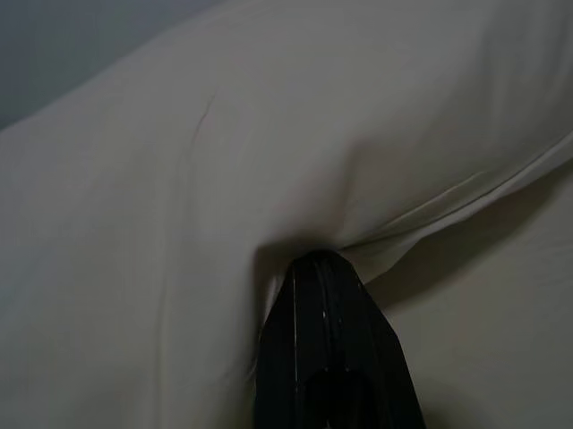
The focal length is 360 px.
Query: If I'm looking through this camera, how far away is the surface at <448, 414>? Round it.
Result: 16 centimetres
Query: What is the distance between the surface at <367, 134> and the surface at <180, 403>, measured point to point? Round it.
Result: 8 centimetres
Query: Find which of the surface at <491, 338> and the surface at <454, 152> lies farther from the camera.
Result: The surface at <491, 338>
Query: Is the surface at <392, 400> nearer the camera than the surface at <367, 134>, or is it the reverse?
Result: The surface at <392, 400>
Query: Let me know whether the surface at <180, 403> is farther from the camera than 4 centimetres.
Result: Yes
Query: distance camera the surface at <513, 135>
Round it.
Result: 12 centimetres
Query: Say how far the surface at <513, 135> is from the surface at <448, 414>. Round it.
Result: 12 centimetres
Query: Can you measure the surface at <454, 152> to the surface at <392, 400>? Round it.
Result: 7 centimetres
